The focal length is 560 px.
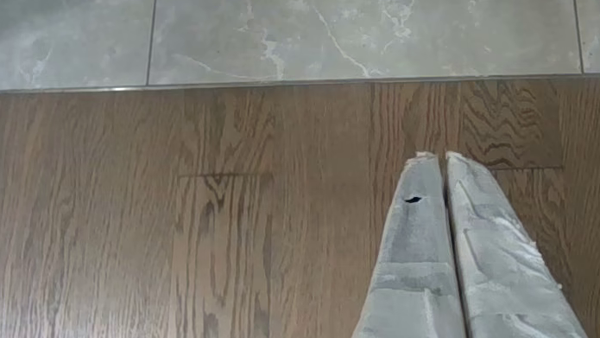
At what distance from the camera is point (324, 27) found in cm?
82.6

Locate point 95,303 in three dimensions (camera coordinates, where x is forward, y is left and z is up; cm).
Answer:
(76.0, 25.8, -17.5)

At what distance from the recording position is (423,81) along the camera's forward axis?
777 mm

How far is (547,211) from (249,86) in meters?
0.44

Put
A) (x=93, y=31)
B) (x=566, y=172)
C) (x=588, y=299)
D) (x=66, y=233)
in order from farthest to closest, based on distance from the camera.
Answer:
(x=93, y=31), (x=66, y=233), (x=566, y=172), (x=588, y=299)

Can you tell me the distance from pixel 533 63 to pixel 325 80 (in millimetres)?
293

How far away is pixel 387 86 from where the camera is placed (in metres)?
0.78

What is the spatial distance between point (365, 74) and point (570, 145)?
0.30 meters

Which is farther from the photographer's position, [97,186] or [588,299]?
[97,186]

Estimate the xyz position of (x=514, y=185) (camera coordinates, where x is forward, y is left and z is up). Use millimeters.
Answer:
(711, -283, -22)

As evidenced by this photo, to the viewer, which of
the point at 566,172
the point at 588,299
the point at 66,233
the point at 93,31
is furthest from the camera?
the point at 93,31

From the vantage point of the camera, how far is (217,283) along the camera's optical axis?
740mm

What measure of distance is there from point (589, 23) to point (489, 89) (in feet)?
0.59

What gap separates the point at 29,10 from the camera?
910 mm

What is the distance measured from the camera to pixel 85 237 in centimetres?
79.0

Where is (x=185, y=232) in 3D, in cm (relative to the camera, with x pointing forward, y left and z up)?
(76.8, 14.8, -8.6)

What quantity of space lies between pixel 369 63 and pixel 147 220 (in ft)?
1.21

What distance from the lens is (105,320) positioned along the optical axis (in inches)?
29.60

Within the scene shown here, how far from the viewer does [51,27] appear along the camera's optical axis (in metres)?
0.90

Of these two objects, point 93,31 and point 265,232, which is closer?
point 265,232

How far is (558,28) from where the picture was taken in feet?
2.51

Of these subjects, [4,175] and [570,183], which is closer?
[570,183]

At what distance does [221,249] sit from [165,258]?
0.07m
